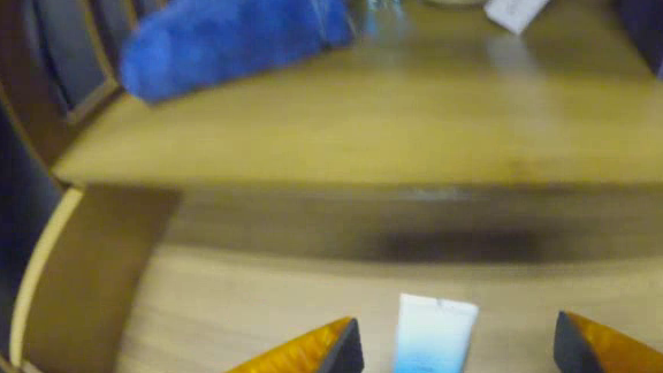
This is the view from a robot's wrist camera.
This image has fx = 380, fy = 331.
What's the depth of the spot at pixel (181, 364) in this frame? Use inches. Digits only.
9.6
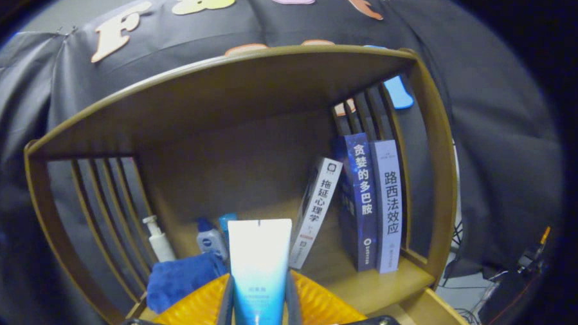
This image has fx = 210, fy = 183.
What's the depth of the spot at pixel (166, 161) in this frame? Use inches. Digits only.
18.7
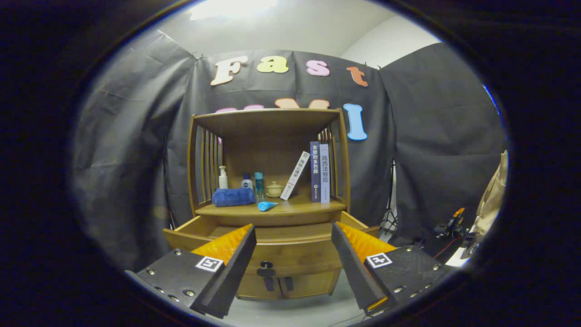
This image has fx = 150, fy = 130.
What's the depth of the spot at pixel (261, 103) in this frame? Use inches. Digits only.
32.1
